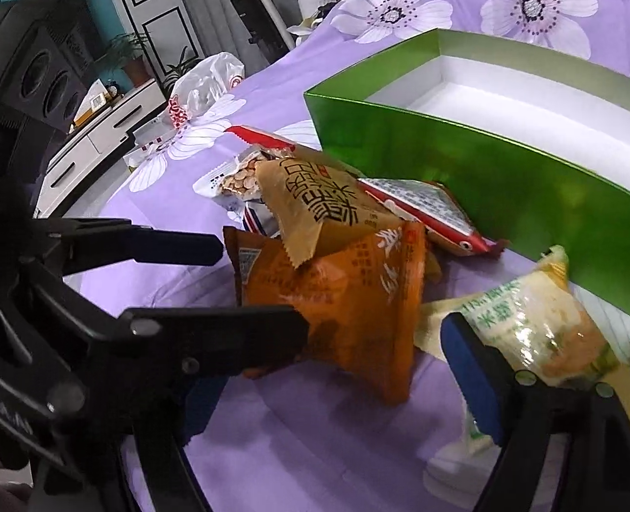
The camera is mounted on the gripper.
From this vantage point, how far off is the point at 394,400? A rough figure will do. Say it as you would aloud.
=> one hundred nineteen millimetres
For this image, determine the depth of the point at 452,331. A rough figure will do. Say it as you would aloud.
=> ninety-six millimetres
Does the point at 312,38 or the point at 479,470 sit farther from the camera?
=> the point at 312,38
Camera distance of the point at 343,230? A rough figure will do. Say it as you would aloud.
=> one hundred fourteen millimetres
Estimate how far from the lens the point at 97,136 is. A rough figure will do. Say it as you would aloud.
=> one thousand four hundred ninety-three millimetres
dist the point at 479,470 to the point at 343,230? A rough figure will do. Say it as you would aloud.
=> one hundred nineteen millimetres
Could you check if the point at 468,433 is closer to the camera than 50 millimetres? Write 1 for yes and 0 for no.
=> 0
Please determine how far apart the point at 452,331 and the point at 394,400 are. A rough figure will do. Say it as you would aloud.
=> forty-six millimetres
